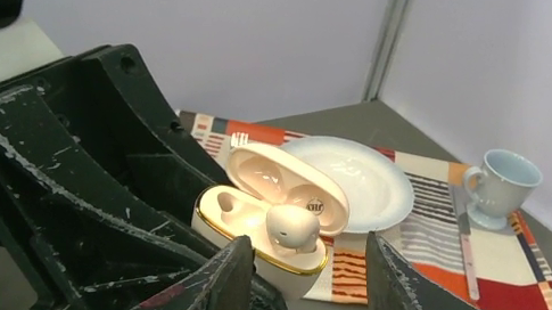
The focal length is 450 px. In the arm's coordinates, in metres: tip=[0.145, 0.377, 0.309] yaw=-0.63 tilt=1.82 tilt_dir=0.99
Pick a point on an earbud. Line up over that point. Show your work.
Earbud: pixel (291, 226)
Going straight down, the gripper lands at: (301, 272)
Offset right in the picture ≈ -0.007 m
Offset up in the picture ≈ 0.006 m
Picture right, in the arm's axes = (cos(yaw), sin(yaw)) = (cos(-0.63), sin(-0.63)) = (0.808, -0.589)
Picture up, in the arm's axes = (-sin(yaw), cos(yaw)) = (0.589, 0.808)
Move = offset right × picture right + offset up × picture up = -0.007 × (0.808, -0.589) + 0.006 × (0.589, 0.808) = (-0.002, 0.009) m
Goal = tip + move = (0.145, 0.377) + (-0.002, 0.009) = (0.143, 0.386) m
Distance to move = √((-0.002)² + 0.009²) = 0.009 m
Lined up before the move (within 0.02 m)? 0.009 < 0.02, so yes
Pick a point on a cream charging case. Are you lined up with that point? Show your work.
Cream charging case: pixel (269, 176)
Going straight down, the gripper lands at: (301, 272)
Offset right in the picture ≈ -0.018 m
Offset up in the picture ≈ 0.034 m
Picture right, in the arm's axes = (cos(yaw), sin(yaw)) = (cos(-0.63), sin(-0.63)) = (0.808, -0.589)
Picture up, in the arm's axes = (-sin(yaw), cos(yaw)) = (0.589, 0.808)
Move = offset right × picture right + offset up × picture up = -0.018 × (0.808, -0.589) + 0.034 × (0.589, 0.808) = (0.005, 0.038) m
Goal = tip + move = (0.145, 0.377) + (0.005, 0.038) = (0.150, 0.415) m
Distance to move = √(0.005² + 0.038²) = 0.038 m
Lined up (within 0.02 m)? 0.038 ≥ 0.02, so no
